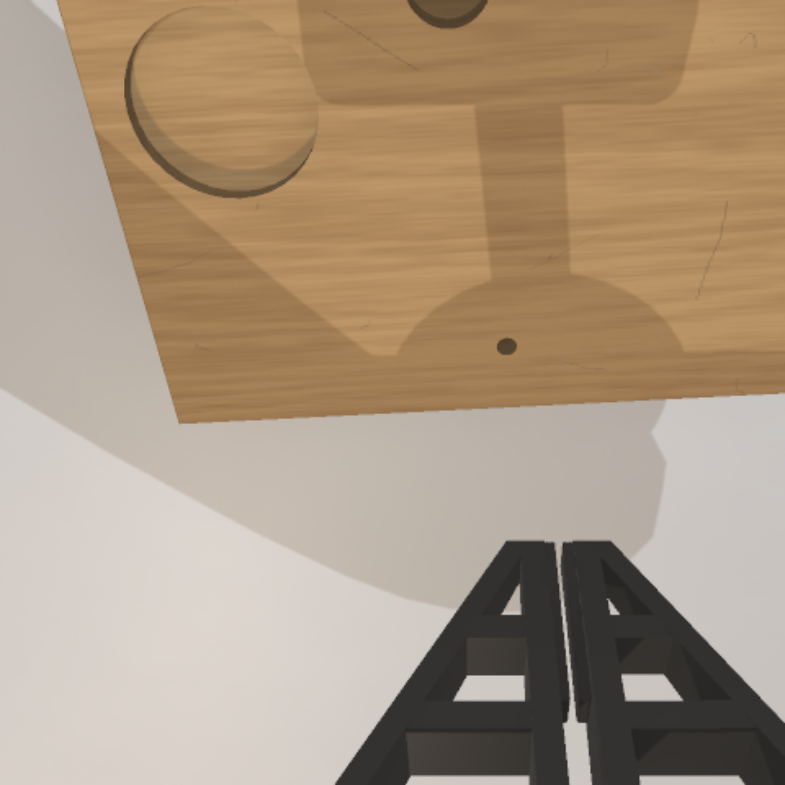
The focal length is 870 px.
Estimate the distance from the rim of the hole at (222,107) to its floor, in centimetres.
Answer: 0.4
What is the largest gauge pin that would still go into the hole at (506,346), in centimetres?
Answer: 0.4
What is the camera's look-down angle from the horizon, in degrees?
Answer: 55
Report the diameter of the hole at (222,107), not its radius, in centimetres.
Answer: 3.5
